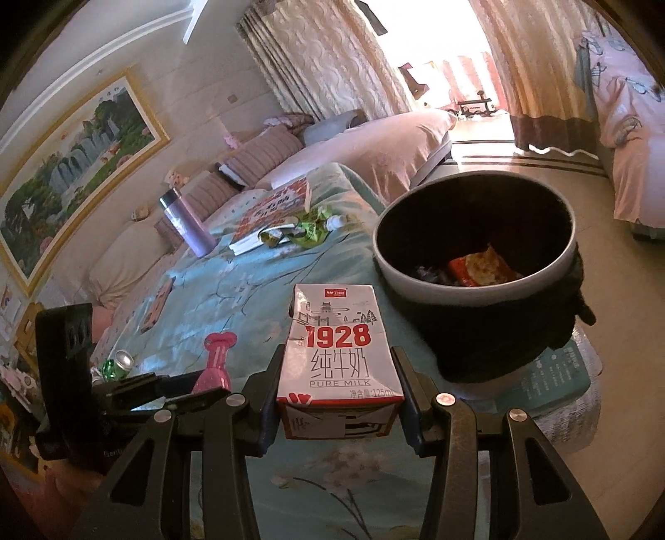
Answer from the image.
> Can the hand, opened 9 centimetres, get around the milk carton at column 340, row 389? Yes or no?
Yes
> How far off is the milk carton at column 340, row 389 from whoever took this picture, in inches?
About 3.5 inches.
